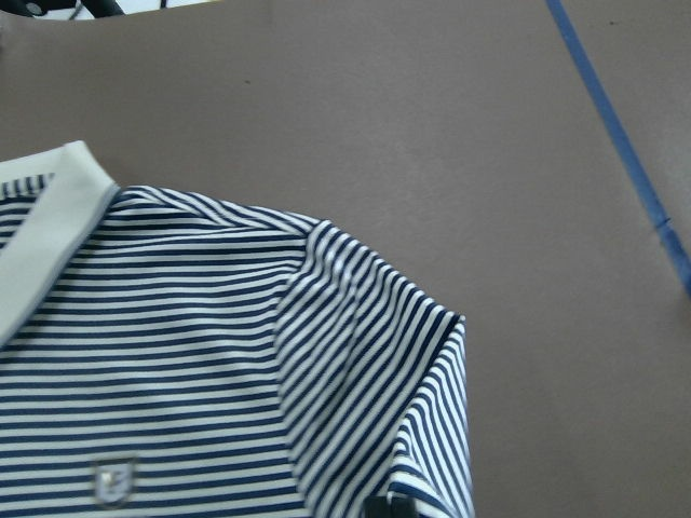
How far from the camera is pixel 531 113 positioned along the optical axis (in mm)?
307

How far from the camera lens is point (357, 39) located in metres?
0.335

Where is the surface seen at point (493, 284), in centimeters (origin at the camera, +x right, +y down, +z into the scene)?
(7.8, 1.4, 26.3)

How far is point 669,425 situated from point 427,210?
0.516 feet

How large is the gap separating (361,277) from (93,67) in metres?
0.233

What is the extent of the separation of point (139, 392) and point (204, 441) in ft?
0.134

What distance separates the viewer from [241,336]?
254 millimetres

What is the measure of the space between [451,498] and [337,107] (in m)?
0.230

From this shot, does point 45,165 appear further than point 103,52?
No

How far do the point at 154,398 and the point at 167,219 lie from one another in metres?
0.096

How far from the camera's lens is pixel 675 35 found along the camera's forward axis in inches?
13.04

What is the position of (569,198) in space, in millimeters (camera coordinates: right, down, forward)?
(126, -34, 283)

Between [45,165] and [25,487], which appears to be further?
[45,165]

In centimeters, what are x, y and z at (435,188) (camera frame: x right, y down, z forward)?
(5.1, -4.0, 28.8)

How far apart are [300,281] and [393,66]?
0.532ft

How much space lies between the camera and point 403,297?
24.4cm

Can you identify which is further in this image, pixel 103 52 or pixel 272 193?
pixel 103 52

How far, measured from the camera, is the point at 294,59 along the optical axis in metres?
0.329

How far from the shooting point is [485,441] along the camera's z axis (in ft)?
0.761

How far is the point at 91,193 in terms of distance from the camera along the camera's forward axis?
27.2 cm

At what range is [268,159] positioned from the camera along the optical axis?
29.9 centimetres

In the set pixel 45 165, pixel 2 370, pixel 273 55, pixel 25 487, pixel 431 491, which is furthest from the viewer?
pixel 273 55

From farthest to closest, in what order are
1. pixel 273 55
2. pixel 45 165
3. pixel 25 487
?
1. pixel 273 55
2. pixel 45 165
3. pixel 25 487
